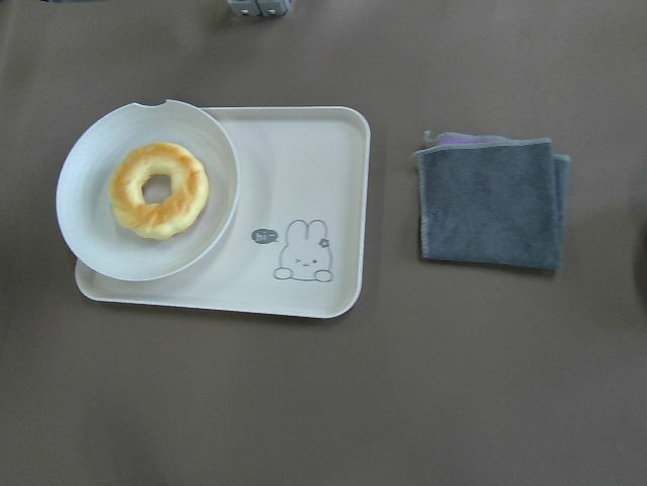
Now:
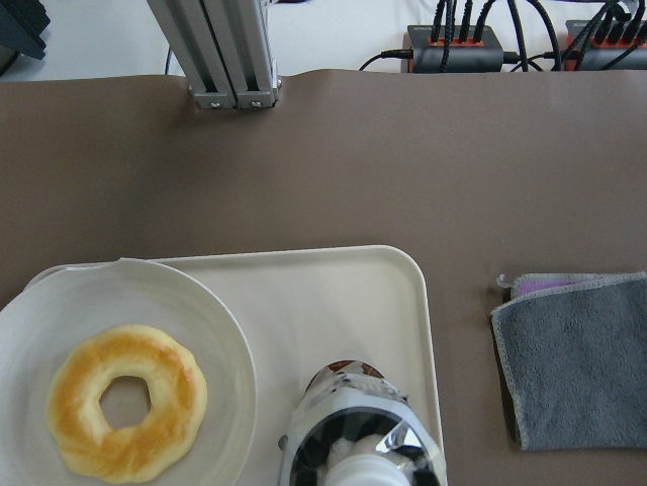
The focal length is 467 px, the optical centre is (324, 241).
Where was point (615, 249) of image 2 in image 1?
[531, 122]
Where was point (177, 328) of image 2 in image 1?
[197, 152]
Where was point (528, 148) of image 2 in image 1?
[472, 45]
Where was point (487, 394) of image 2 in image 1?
[406, 219]
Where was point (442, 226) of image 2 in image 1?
[393, 99]
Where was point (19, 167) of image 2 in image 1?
[120, 52]
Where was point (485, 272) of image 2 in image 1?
[421, 133]
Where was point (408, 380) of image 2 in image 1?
[348, 203]
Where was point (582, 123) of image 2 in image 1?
[522, 27]
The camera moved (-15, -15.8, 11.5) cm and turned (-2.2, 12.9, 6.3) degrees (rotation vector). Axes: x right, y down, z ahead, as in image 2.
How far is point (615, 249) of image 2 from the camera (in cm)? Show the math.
In image 1: (531, 122)
Lens distortion: small
With the camera's turn undone = (531, 122) rotated by (2.2, -12.9, -6.3) degrees = (402, 96)
Parallax in x = 402 - 615 = -213 px
Pixels from centre = 402 - 324 = 78 px
Depth = (focal length * move right - pixels from centre * move ahead) / parallax = (467 * (-15) - 78 * 11.5) / (-213) = (-7005 - 897) / (-213) = -7902 / (-213) = 37.1 cm
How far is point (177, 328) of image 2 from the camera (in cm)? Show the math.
In image 1: (197, 152)
Lens distortion: small
With the camera's turn undone = (197, 152) rotated by (2.2, -12.9, -6.3) degrees = (62, 146)
Parallax in y = 146 - 328 = -182 px
Pixels from centre = 146 - 241 = -95 px
Depth = (focal length * move down - pixels from centre * move ahead) / parallax = (467 * (-15.8) - (-95) * 11.5) / (-182) = (-7378.6 - (-1092.5)) / (-182) = -6286.1 / (-182) = 34.5 cm
